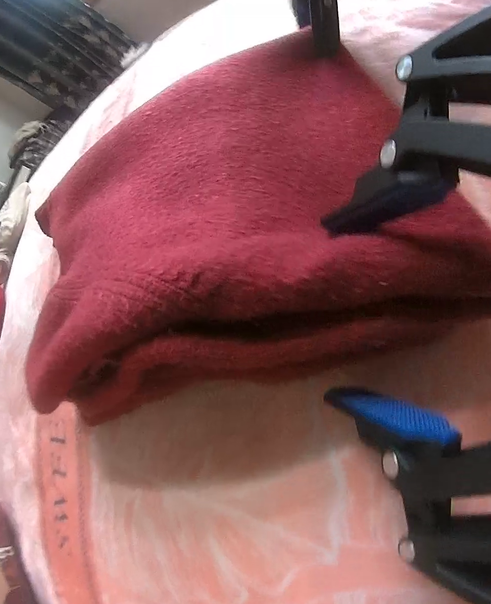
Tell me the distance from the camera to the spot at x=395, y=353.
Maybe 119 millimeters.
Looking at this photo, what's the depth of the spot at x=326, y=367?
About 134 millimeters.
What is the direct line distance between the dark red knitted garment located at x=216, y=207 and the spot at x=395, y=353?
Somewhere around 101 millimeters.
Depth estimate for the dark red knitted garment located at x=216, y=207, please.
It's 137 millimeters away.
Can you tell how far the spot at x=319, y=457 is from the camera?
The depth is 123 millimeters.
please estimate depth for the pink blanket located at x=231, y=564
124 millimeters or so.
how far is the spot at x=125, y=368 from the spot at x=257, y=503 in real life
approx 91 millimeters
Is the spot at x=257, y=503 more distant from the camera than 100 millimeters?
yes
